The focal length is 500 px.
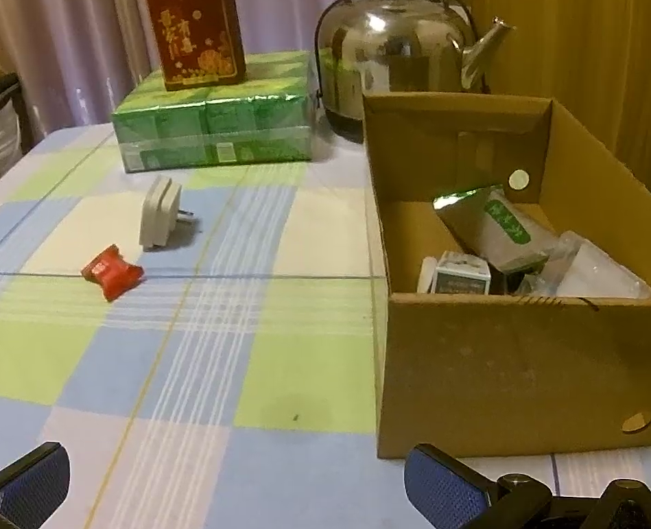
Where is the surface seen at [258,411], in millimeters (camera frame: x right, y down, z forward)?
(-45, 102, 348)

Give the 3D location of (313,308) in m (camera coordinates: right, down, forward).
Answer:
(-0.010, 0.037, 0.438)

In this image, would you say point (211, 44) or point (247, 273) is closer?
point (247, 273)

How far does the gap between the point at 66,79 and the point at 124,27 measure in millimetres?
299

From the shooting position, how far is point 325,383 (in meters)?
0.368

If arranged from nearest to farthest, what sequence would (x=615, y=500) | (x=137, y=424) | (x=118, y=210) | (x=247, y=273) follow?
(x=615, y=500) < (x=137, y=424) < (x=247, y=273) < (x=118, y=210)

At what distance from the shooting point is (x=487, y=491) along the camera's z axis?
93 mm

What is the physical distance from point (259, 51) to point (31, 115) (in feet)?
2.782

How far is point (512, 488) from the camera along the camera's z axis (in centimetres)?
8.7

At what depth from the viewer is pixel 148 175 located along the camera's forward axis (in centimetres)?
66.8

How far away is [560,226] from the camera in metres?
0.512

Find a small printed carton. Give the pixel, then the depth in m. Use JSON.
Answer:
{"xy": [461, 278], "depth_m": 0.334}

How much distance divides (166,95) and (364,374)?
492 millimetres

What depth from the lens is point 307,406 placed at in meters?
0.351

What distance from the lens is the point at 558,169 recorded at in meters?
0.506

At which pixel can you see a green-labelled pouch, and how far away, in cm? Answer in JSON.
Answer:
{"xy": [492, 228], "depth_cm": 43.4}

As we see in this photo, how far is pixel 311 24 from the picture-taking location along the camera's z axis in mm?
1505

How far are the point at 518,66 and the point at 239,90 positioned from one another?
1.523 feet

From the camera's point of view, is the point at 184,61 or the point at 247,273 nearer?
the point at 247,273
